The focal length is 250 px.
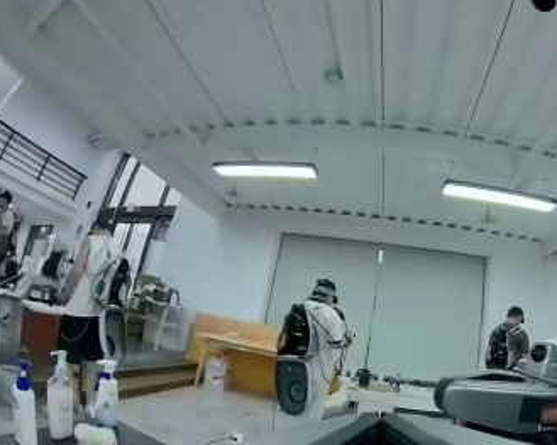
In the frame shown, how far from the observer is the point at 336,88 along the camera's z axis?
6.552 ft

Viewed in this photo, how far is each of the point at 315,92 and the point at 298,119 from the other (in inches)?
15.17

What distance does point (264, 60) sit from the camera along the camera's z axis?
1.974 metres

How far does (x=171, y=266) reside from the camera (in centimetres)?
499.8

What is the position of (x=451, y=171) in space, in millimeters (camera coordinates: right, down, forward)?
(1700, -617, 2274)

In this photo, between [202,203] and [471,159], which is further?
[202,203]

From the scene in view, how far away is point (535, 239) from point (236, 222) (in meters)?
5.079

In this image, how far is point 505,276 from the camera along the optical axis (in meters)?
2.731

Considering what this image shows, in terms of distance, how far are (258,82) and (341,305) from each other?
10.131 ft

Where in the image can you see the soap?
(97,439)

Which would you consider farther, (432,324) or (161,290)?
(161,290)

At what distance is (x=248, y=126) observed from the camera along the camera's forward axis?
9.155 ft

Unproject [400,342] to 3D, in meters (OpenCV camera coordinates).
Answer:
(1.705, 1.744, 3.156)

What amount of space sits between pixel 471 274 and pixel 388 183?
2.036 m

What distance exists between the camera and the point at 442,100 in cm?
166.2

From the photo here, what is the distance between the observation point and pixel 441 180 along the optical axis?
2472mm

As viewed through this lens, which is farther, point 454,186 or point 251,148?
point 251,148

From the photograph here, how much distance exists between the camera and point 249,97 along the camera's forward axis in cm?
239.0
